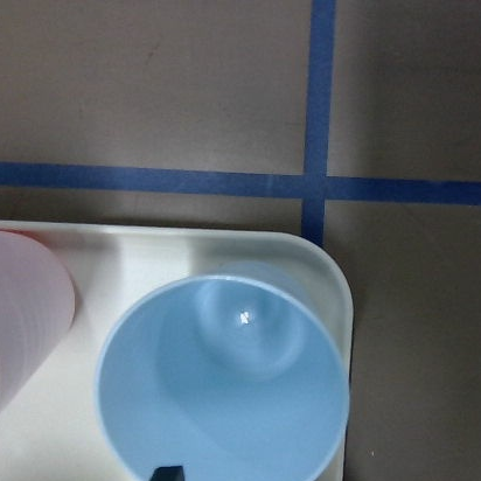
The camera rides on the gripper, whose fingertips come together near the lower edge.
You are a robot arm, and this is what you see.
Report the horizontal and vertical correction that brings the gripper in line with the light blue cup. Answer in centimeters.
left: 5.0, up: 1.1
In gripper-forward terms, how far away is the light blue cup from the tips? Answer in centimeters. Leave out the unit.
6.8
